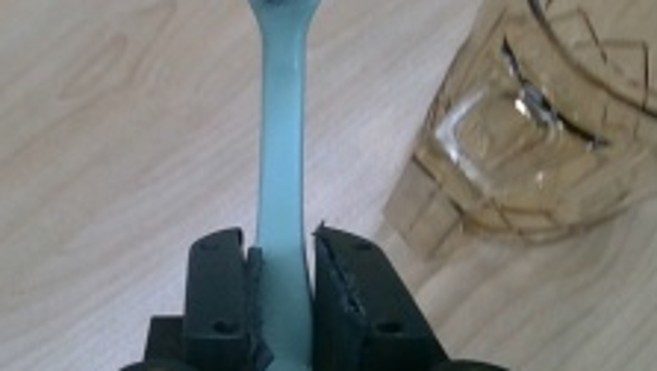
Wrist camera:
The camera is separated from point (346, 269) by 9.3 cm.
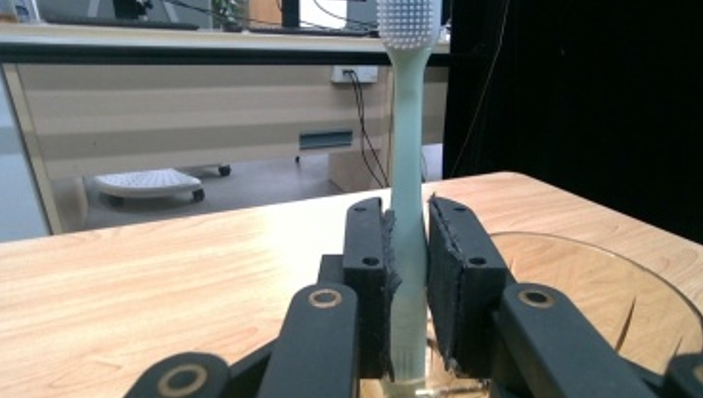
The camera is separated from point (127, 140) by 127.4 cm.
